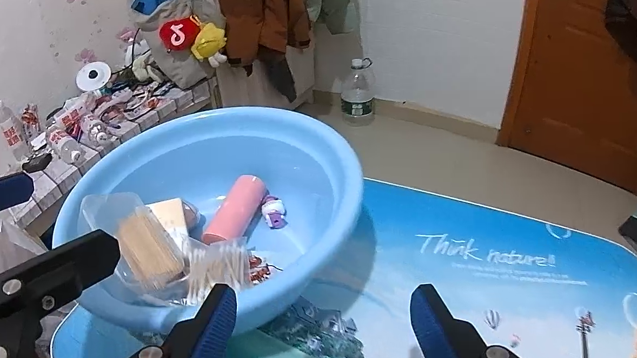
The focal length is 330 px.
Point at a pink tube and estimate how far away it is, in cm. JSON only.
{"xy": [233, 217], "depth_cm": 30.6}
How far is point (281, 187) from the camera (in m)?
0.342
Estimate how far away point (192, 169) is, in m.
0.343
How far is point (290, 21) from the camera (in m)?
1.006
